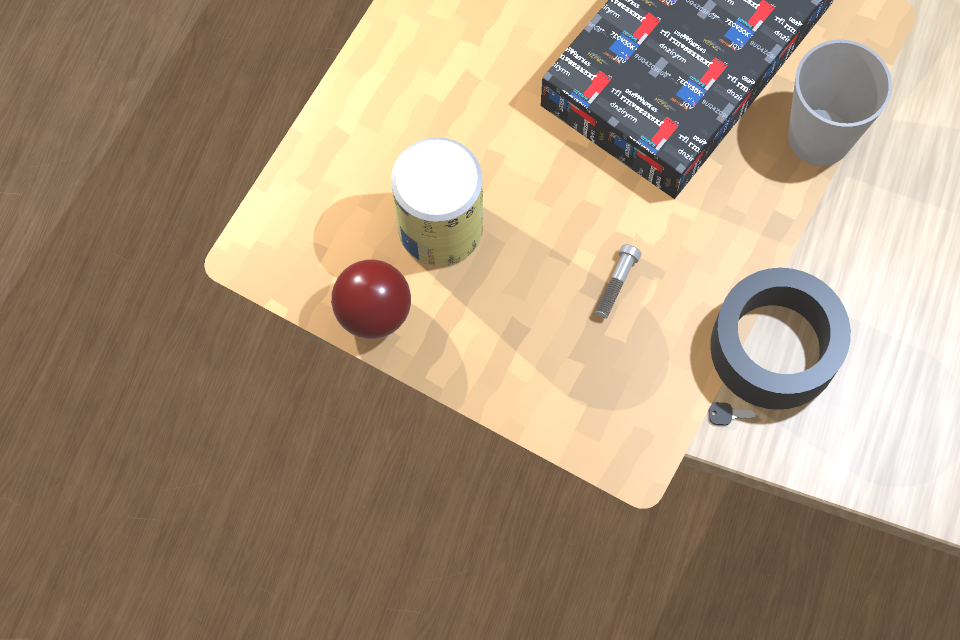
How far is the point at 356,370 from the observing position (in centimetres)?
211.5

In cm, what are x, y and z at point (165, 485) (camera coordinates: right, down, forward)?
(-39.5, 20.8, 206.9)

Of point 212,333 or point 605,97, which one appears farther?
point 212,333

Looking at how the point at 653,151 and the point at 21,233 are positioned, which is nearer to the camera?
the point at 653,151

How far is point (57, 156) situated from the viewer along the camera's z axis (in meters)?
2.215

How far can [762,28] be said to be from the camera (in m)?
1.430

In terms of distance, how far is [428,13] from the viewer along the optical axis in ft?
4.923

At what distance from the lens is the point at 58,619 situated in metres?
2.016

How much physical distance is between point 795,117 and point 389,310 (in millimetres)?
381

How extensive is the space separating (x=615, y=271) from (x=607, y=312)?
3.7cm

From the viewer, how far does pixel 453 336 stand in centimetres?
140.1

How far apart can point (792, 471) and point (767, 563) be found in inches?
27.53

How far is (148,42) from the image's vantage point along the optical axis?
226.9 cm

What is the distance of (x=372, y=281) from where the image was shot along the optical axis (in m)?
1.347

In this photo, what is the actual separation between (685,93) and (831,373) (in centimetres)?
27.1

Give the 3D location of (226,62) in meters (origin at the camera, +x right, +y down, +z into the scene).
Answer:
(-0.348, -0.353, 2.258)

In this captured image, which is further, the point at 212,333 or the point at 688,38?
the point at 212,333
